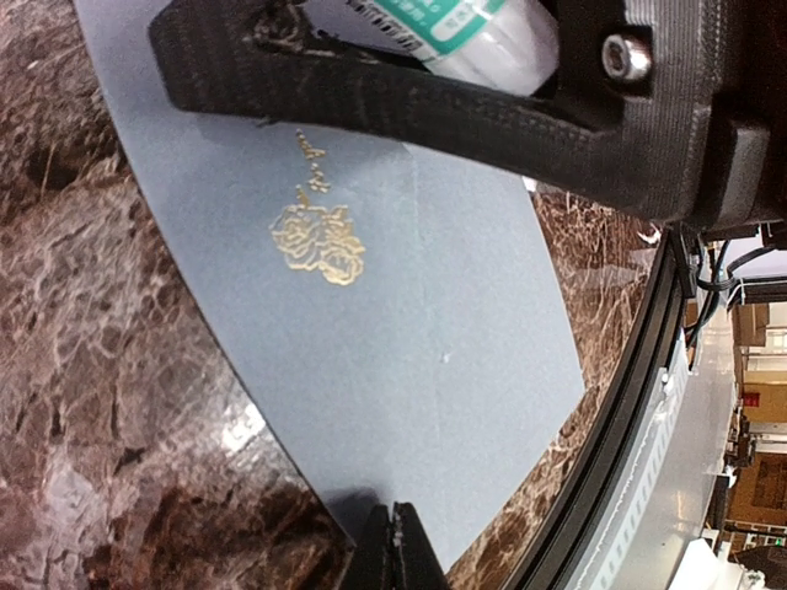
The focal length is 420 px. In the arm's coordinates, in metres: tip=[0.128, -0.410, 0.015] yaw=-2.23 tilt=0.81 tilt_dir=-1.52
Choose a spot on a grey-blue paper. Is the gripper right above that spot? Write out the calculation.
Grey-blue paper: pixel (419, 384)
Where the gripper would land: (383, 515)
Offset right in the picture: about 0.012 m
Offset up in the picture: about 0.032 m
Picture right, in the arm's axes = (cos(yaw), sin(yaw)) = (cos(-2.23), sin(-2.23)) = (-0.612, -0.790)
Picture up, in the arm's axes = (-sin(yaw), cos(yaw)) = (0.790, -0.612)
Move = offset right * picture right + offset up * picture up = 0.012 * (-0.612, -0.790) + 0.032 * (0.790, -0.612) = (0.018, -0.029) m
New position = tip + move = (0.128, -0.410) + (0.018, -0.029) = (0.146, -0.439) m
Distance to move = sqrt(0.018^2 + (-0.029)^2) = 0.034 m
Lined up (within 0.02 m)? 0.034 >= 0.02, so no
